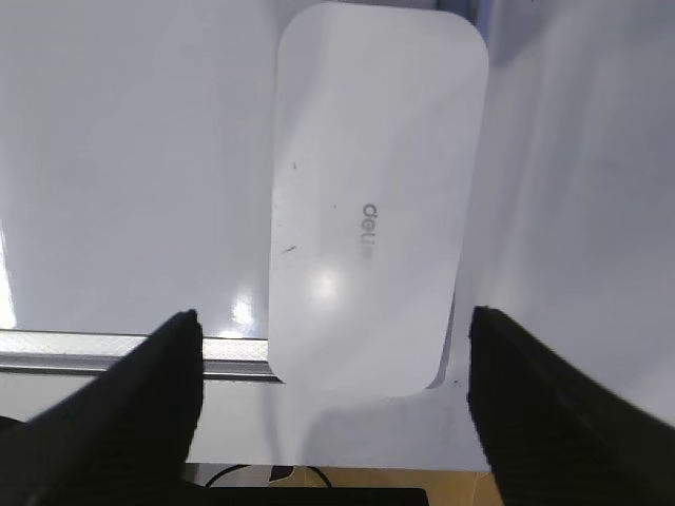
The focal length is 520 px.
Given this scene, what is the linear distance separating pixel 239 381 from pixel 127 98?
0.120 meters

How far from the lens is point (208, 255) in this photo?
205mm

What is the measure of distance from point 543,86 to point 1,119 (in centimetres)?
19.6

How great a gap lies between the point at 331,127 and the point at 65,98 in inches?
3.89

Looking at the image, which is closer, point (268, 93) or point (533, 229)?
point (268, 93)

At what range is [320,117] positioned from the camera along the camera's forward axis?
15.6 cm

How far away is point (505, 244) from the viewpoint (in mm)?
214

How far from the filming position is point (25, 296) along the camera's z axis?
210mm

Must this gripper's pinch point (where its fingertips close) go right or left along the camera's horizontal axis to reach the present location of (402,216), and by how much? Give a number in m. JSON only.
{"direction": "right", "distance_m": 0.021}

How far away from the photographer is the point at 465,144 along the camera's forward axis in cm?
15.7

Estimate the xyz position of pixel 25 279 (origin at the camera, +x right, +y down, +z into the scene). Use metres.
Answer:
(-0.125, 0.018, 0.207)

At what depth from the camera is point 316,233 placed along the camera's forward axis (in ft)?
0.542

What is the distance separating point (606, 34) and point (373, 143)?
99 mm

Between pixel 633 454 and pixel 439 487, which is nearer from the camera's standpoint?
pixel 633 454

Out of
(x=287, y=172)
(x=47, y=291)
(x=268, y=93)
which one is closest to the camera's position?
(x=287, y=172)

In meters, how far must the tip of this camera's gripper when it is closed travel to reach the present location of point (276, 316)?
0.060

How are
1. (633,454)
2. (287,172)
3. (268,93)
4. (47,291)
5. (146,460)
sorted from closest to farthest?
1. (633,454)
2. (146,460)
3. (287,172)
4. (268,93)
5. (47,291)

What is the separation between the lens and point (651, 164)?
0.203 meters

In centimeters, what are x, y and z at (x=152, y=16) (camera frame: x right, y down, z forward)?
(-6.3, -7.3, 17.4)

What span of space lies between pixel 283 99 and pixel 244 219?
60 millimetres

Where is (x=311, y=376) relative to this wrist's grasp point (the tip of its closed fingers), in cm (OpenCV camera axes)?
(-0.9, 2.7, 6.8)

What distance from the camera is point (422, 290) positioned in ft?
0.564

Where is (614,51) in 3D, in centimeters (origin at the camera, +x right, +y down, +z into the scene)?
(9.8, -6.6, 18.7)

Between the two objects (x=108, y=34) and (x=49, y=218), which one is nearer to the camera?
(x=108, y=34)

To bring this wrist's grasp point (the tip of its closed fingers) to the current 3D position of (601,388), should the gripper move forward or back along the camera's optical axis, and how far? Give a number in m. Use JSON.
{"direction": "back", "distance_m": 0.035}

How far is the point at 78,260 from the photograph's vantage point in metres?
0.205

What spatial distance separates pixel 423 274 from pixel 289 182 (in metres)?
0.053
